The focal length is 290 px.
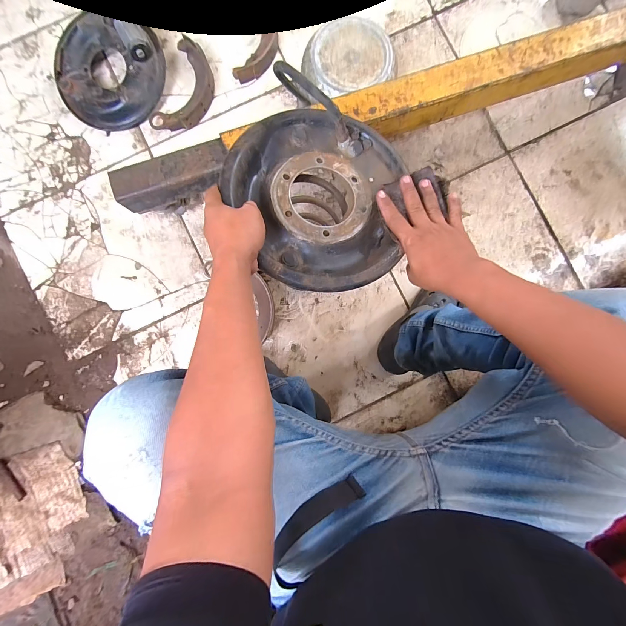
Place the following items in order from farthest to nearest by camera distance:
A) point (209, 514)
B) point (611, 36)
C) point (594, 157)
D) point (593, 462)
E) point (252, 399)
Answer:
point (594, 157) > point (611, 36) > point (593, 462) > point (252, 399) > point (209, 514)

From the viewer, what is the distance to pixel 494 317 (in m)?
0.290

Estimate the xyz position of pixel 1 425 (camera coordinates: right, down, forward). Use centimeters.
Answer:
(-72.3, 26.1, 66.3)

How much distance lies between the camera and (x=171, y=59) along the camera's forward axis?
0.696 metres

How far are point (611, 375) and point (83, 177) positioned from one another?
1.006 meters

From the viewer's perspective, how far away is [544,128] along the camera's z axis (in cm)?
70.7

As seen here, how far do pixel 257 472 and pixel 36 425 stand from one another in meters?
0.761

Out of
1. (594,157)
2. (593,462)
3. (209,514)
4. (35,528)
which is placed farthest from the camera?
(594,157)

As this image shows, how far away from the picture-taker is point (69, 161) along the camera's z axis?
70.2 cm

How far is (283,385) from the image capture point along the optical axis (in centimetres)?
50.4

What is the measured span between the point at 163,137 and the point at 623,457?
975 mm

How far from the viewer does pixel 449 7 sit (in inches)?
28.02

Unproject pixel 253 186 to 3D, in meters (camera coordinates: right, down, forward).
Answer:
(-0.083, -0.178, 0.402)

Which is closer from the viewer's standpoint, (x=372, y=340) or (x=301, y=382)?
(x=301, y=382)

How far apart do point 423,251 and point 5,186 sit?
38.25 inches

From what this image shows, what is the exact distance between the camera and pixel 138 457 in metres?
0.238

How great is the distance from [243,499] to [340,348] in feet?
1.650

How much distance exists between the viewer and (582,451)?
0.289 meters

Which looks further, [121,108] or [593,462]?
[121,108]

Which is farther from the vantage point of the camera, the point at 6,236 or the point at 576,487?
the point at 6,236

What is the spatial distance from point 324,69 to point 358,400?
0.718m

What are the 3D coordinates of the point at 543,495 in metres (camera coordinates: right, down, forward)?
(0.243, 0.192, 0.301)

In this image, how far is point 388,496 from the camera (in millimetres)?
323
